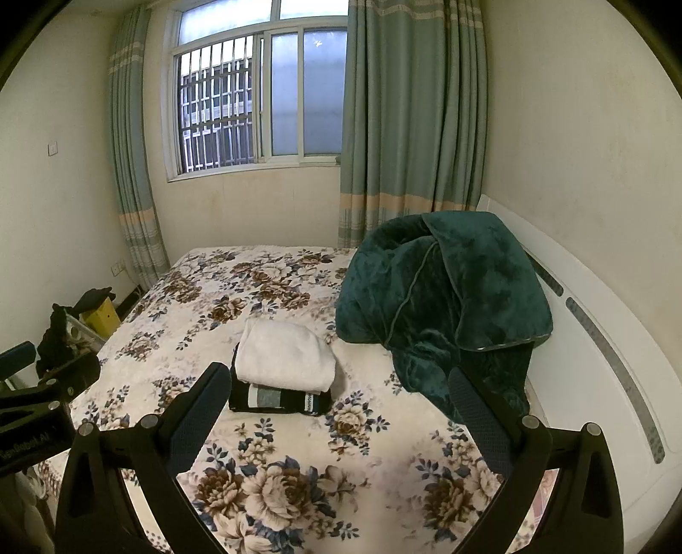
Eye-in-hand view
From this photo, how wide is the white cloth at pixel x=278, y=354? Roughly is fine. Spell it out. Thirty-three centimetres
What is the distance between the camera and the floral blanket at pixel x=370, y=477? Roughly is fine. Spell it out. Sixty-two centimetres
i need the depth for the dark green cloth at pixel x=446, y=289
Roughly is fine. Spell it out. Ninety-five centimetres
